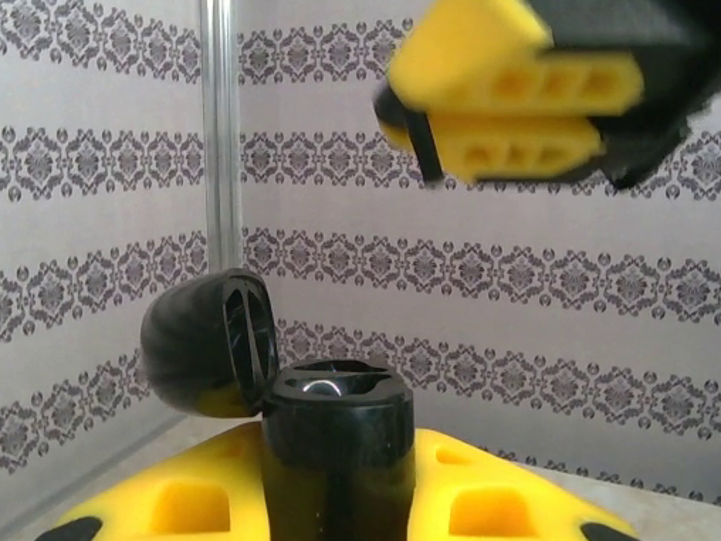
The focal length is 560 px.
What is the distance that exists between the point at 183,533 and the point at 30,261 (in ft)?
1.834

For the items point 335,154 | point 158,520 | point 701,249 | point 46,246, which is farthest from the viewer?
point 335,154

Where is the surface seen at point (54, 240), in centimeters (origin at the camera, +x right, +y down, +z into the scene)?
(-31.8, -3.1, 56.3)

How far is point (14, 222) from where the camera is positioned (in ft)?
1.700

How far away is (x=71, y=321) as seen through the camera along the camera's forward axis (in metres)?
0.592

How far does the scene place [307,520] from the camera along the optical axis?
69 millimetres

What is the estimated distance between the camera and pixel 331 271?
77.2cm

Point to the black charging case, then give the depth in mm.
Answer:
[338, 409], 67 mm

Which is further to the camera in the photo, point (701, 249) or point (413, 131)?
point (701, 249)

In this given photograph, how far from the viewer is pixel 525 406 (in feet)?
2.320

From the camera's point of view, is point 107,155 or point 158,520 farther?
point 107,155

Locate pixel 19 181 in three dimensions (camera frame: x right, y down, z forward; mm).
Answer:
(-329, -86, 519)

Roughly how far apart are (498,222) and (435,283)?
112mm

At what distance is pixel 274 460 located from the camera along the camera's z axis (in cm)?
7.0

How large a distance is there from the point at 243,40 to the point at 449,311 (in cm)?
45.8

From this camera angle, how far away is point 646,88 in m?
0.148

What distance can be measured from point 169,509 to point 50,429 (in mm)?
610

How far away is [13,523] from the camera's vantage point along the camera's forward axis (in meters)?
0.543
